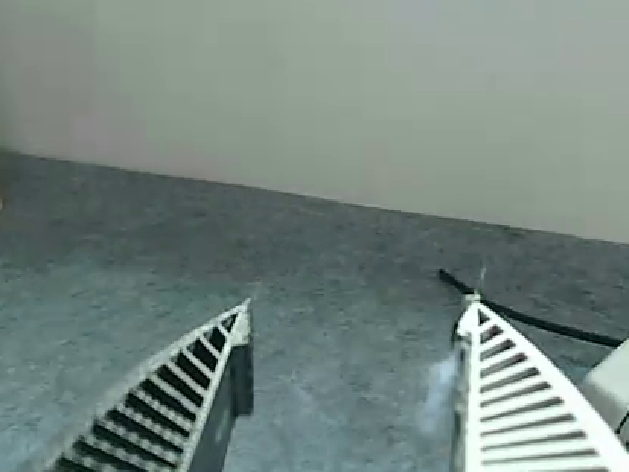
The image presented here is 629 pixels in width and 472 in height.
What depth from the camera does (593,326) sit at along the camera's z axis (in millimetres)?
377

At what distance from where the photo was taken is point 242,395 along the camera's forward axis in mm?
120

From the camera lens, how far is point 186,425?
0.325ft

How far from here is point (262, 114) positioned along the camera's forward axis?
0.472 metres

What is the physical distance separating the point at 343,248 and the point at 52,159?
261 millimetres

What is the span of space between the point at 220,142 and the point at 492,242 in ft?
0.664

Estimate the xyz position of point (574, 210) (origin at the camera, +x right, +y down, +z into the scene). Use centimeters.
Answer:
(16.6, -1.6, 44.7)

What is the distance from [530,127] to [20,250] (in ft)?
1.067

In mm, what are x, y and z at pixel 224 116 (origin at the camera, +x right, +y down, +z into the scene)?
(-63, -84, 481)

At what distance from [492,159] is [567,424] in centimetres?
36.5

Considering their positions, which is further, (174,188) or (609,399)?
(174,188)

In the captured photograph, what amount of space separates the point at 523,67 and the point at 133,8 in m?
0.254

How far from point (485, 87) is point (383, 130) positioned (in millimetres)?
71

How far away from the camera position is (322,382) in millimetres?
340

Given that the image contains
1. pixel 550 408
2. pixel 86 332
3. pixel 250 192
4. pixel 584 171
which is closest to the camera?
pixel 550 408

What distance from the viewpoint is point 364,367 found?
34.9 centimetres

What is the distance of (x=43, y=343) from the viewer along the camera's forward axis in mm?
360

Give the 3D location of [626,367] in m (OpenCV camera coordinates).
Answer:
(0.138, 0.058, 0.312)

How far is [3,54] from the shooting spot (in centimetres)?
50.3

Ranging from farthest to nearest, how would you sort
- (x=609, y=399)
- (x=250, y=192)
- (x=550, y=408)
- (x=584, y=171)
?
(x=250, y=192) > (x=584, y=171) > (x=609, y=399) > (x=550, y=408)

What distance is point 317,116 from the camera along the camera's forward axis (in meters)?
0.461

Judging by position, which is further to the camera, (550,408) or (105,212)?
(105,212)

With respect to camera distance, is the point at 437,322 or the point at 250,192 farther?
the point at 250,192
